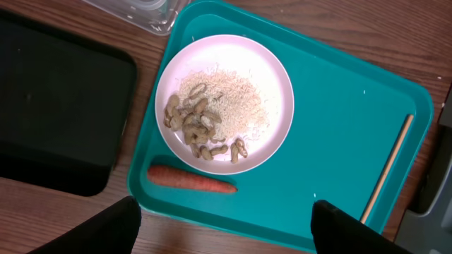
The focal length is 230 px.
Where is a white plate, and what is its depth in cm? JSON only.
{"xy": [231, 53], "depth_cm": 30.8}
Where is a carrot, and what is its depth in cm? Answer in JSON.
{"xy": [165, 176], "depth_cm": 30.5}
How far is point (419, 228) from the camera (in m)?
0.369
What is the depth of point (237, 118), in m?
0.316
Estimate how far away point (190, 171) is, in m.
0.332
